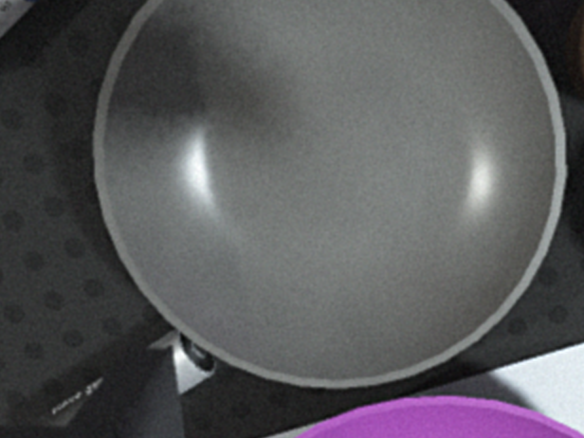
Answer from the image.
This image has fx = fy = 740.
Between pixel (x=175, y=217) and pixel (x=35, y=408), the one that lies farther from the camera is pixel (x=35, y=408).
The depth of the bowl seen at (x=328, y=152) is 26cm.
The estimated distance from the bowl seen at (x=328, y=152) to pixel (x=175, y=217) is 6cm.
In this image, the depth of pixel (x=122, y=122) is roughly 24cm.
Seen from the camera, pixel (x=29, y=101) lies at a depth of 27cm.
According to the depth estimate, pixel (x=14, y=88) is 27cm from the camera.
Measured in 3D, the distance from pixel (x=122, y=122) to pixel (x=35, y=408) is 13cm.
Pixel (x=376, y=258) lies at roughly 27cm from the camera.
